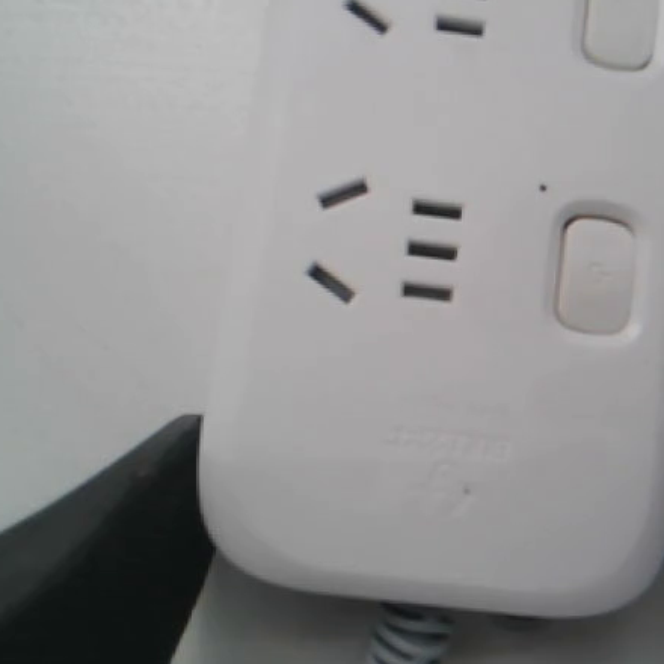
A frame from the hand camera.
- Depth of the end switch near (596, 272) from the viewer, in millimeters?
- 109 millimetres
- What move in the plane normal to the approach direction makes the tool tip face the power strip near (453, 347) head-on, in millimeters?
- Right 1 millimetre, up 29 millimetres
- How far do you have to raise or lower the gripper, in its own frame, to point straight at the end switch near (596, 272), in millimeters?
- Up 37 millimetres
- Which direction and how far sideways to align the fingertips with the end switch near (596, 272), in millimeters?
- Right 22 millimetres
